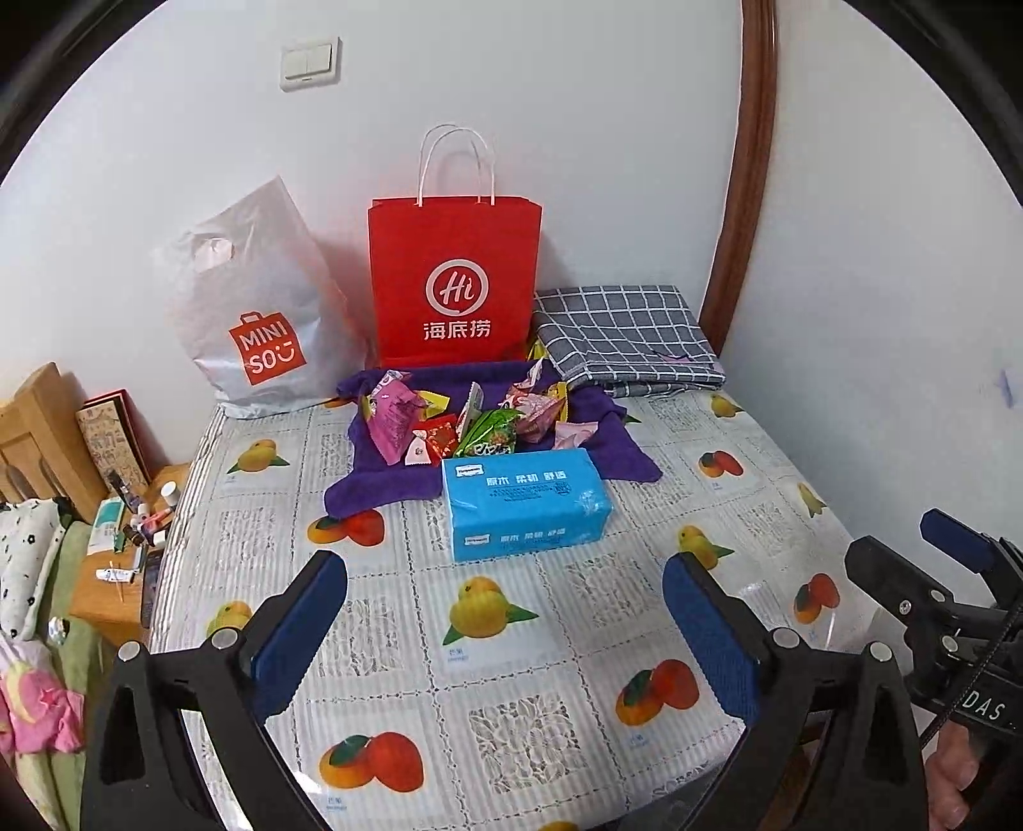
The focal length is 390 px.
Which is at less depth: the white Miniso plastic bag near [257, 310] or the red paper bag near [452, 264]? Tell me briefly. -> The white Miniso plastic bag is closer.
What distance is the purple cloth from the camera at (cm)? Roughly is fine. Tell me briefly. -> Estimated at 40 cm.
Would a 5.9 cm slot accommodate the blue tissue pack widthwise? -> No.
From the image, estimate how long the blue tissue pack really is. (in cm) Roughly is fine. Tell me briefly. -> Around 15 cm, longest side.
